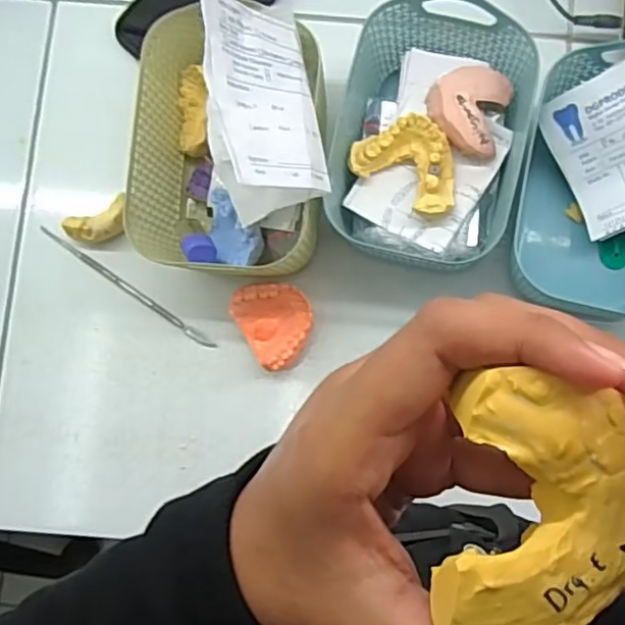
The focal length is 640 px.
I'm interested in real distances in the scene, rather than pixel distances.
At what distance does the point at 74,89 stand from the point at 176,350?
0.737ft

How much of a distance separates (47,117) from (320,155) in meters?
0.26

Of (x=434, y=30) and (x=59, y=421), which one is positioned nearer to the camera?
(x=434, y=30)

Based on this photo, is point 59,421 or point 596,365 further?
point 59,421

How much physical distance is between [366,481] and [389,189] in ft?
1.04

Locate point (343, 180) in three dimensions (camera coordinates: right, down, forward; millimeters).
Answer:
(24, -89, 437)

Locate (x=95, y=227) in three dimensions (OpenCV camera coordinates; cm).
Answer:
(-14.7, -6.0, 48.4)

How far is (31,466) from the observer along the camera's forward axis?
1.628 feet

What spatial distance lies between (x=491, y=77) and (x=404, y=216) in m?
0.11

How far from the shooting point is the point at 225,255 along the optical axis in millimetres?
463

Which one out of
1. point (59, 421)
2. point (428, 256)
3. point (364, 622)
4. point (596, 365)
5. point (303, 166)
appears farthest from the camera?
point (59, 421)

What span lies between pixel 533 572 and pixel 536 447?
28 mm

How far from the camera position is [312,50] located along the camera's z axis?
40.1 centimetres

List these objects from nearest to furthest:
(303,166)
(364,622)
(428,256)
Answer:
1. (364,622)
2. (303,166)
3. (428,256)

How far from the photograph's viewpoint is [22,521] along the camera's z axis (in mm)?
494

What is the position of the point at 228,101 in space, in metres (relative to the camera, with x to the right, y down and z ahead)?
(-0.039, -0.107, 0.336)

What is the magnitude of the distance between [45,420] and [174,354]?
0.10 meters

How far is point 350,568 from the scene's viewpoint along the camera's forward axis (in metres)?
0.16

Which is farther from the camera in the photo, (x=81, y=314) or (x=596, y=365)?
(x=81, y=314)

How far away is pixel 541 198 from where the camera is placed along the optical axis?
0.45m

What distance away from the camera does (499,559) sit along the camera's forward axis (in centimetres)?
13.9

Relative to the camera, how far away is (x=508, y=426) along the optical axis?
13.6cm

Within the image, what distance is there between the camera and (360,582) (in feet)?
0.52
